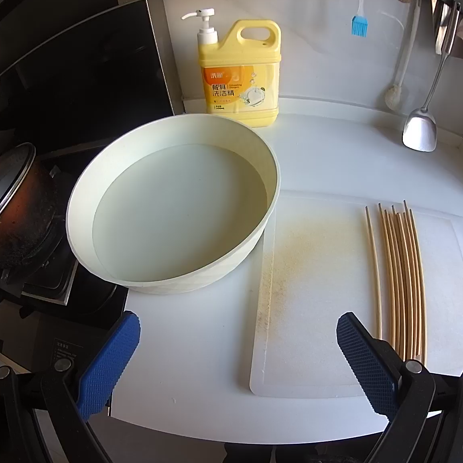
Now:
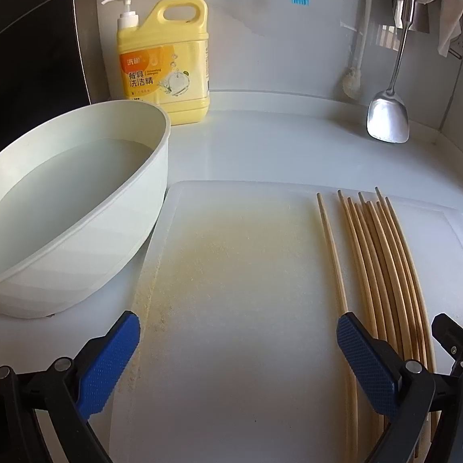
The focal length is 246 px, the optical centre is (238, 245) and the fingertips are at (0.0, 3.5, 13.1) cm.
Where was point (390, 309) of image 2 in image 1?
[404, 308]
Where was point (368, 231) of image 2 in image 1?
[396, 239]
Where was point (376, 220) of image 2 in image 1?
[402, 230]
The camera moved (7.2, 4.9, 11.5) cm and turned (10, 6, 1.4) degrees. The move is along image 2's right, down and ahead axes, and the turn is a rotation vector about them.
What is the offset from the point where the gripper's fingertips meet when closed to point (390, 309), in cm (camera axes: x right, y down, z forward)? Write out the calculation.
In image 1: (404, 308)
Lens distortion: too large to triangulate
Depth: about 15.0 cm
Right of the camera: about 11.0 cm
Down from the camera: about 4.6 cm
Offset = (right, down, depth) - fingertips = (11.0, 4.6, 15.0) - (0.0, 3.5, 13.1) = (11.0, 1.1, 1.9) cm
Would closing now pinch that exact spot? no
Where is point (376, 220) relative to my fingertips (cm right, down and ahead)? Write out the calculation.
In image 1: (402, 230)
Lens distortion: large, but it has little effect on this depth
Corrected for the turn = (402, 230) rotated by (-10, -6, -1.4) degrees = (368, 269)
Shift in y = 269 - 220 = 49 px
Pixels from centre = 269 - 245 = 24 px
Depth = (focal length * move down - pixels from centre * move ahead) / shift = (246 * 4.9 - 24 * 11.5) / 49 = (1205.4 - 276) / 49 = 929.4 / 49 = 19.0 cm
Right of the camera: about 12.0 cm
Down from the camera: about -2.2 cm
Offset = (right, down, depth) - fingertips = (12.0, -2.2, 19.0) - (0.0, 3.5, 13.1) = (12.0, -5.7, 5.9) cm
Would closing now pinch that exact spot? no
